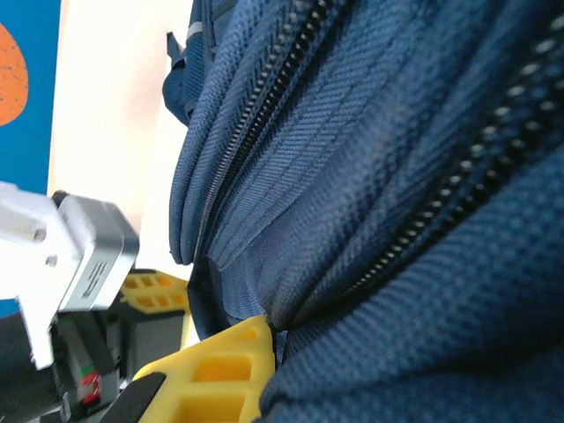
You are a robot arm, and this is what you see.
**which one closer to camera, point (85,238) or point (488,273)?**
point (488,273)

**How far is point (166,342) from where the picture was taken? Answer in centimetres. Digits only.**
20.7

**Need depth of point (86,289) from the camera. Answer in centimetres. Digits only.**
15.3

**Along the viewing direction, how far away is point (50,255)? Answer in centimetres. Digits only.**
14.3

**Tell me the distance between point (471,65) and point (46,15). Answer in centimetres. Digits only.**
58.5

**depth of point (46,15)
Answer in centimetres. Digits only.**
45.9

